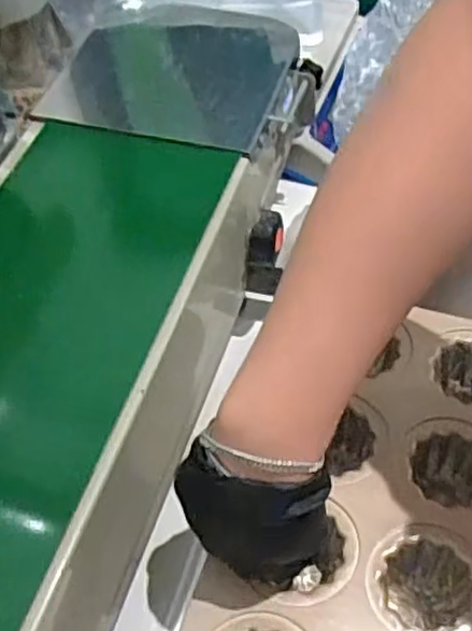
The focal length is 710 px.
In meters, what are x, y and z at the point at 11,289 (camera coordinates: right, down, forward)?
(-0.165, -0.017, 0.562)

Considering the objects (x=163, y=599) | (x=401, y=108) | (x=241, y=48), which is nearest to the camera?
(x=401, y=108)

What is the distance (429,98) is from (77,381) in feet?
1.365

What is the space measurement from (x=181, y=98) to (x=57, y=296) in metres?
0.182

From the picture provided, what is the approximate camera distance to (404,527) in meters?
0.412

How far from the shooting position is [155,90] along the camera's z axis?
569 millimetres

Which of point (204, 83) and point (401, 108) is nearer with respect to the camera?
point (401, 108)

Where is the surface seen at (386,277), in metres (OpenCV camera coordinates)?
(0.065, -0.016, 0.303)

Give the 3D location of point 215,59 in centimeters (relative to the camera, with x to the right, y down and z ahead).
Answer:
(-1.3, -19.1, 56.9)

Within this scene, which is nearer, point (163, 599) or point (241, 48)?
point (163, 599)

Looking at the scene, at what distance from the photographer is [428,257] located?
30.4cm

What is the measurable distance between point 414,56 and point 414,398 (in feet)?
0.769

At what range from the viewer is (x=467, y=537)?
1.327ft

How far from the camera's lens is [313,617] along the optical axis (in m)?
0.383

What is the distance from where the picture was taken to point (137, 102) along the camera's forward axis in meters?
0.570

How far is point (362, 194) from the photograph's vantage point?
0.304m

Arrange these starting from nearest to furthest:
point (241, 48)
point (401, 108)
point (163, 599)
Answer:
point (401, 108) → point (163, 599) → point (241, 48)

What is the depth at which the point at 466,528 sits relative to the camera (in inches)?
16.09

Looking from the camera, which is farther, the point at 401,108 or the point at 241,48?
the point at 241,48

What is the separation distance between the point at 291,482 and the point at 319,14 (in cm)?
52.7

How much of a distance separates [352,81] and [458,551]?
0.317 m

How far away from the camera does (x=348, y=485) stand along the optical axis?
0.432 m

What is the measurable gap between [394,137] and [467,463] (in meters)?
0.260
